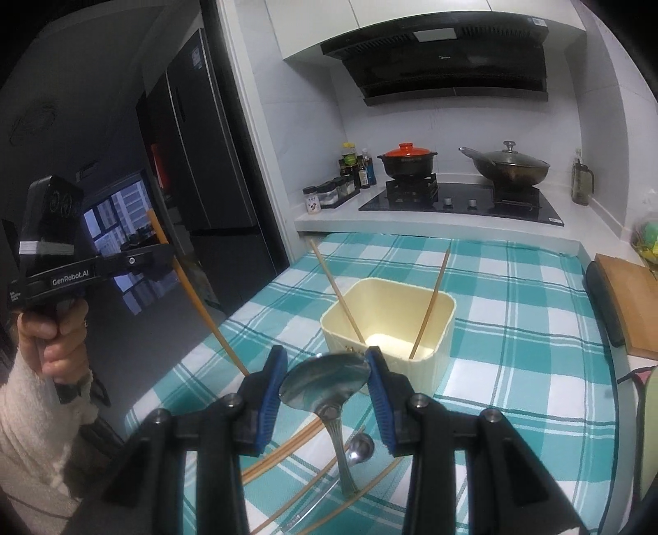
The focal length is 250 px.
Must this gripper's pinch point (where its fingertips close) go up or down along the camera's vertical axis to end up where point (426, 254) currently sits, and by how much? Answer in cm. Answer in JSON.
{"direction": "up", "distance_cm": 11.9}

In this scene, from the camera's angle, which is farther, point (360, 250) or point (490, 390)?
point (360, 250)

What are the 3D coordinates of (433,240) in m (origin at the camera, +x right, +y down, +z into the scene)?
(0.324, -0.131, 0.698)

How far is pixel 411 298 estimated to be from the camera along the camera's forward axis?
361 millimetres

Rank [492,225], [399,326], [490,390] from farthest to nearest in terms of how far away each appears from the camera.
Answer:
1. [492,225]
2. [399,326]
3. [490,390]

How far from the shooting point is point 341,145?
118.7cm

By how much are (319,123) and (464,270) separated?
3.106 ft

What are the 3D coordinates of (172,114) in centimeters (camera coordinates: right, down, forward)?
(-83.7, -93.8, 96.5)

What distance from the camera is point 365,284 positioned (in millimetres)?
395

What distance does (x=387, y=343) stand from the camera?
0.422 metres

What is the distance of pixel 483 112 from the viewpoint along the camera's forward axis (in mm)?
763

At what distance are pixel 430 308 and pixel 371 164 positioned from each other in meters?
1.110

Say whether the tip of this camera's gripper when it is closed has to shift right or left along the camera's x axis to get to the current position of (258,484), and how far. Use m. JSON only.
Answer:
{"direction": "left", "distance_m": 0.091}

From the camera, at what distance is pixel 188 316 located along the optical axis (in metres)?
2.395

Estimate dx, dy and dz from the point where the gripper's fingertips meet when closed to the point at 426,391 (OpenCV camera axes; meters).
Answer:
(0.129, 0.099, 0.155)

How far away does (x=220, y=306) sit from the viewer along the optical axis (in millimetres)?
2024

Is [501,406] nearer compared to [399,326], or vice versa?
[501,406]

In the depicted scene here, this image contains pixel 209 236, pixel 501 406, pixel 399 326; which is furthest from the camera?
pixel 209 236

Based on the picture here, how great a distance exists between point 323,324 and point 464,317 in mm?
286

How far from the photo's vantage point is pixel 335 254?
30.68 inches

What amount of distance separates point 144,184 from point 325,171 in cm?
377.9

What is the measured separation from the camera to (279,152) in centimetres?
87.1

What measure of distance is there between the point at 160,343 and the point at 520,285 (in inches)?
107.74

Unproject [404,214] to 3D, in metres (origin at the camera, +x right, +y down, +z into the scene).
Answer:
(0.265, -0.233, 0.791)

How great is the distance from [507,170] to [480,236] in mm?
272

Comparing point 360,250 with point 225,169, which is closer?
point 360,250

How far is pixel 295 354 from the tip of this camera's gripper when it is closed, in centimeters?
35.4
